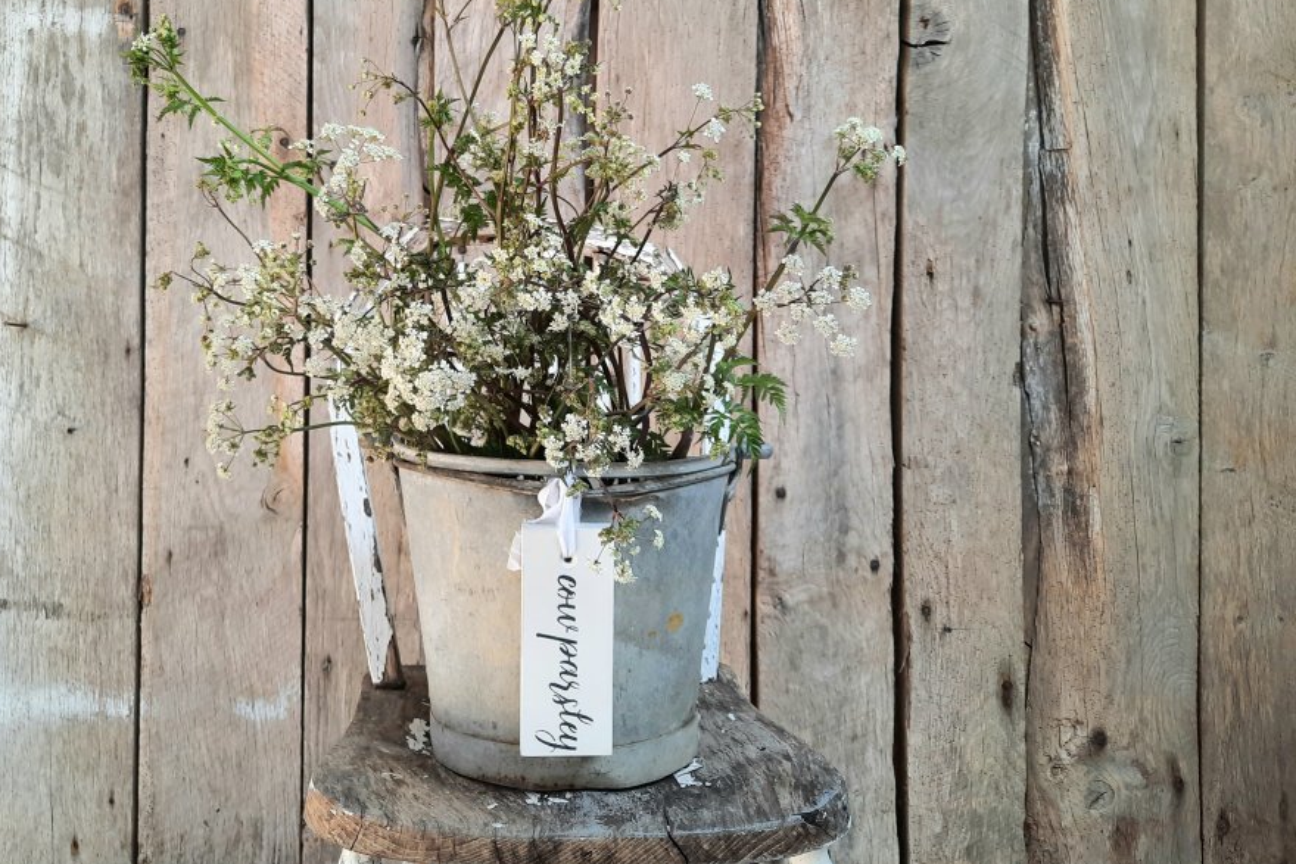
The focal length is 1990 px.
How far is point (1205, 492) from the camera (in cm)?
201.3
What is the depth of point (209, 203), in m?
1.95
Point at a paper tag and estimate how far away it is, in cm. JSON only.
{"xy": [566, 643], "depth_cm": 144.6}
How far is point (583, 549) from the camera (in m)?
1.44
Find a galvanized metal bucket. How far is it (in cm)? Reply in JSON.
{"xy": [489, 614], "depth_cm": 148.5}
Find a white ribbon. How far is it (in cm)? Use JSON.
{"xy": [555, 515], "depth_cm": 143.2}
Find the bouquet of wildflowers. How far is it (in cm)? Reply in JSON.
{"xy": [508, 236], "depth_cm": 147.2}
